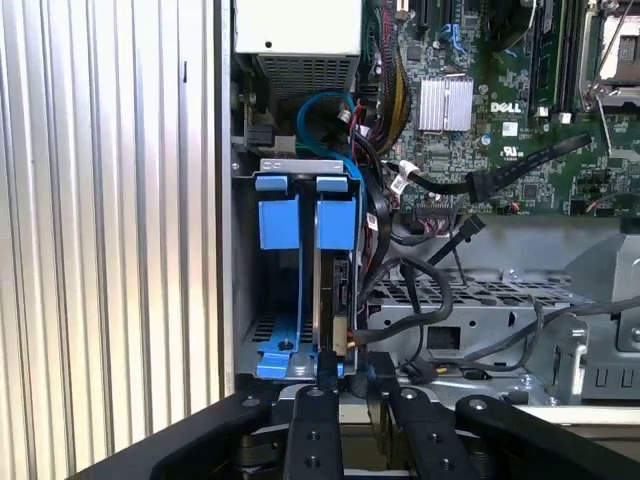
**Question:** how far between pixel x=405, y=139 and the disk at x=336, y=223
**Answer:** Looks like 0.162 metres.

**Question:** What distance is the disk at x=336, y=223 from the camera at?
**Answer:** 0.213 metres.

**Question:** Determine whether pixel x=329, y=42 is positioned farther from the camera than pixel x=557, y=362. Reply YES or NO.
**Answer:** NO

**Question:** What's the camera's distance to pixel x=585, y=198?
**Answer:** That's 0.348 metres.

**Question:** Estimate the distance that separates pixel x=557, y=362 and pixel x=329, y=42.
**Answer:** approx 0.228 metres

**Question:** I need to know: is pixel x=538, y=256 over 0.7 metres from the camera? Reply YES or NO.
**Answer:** NO

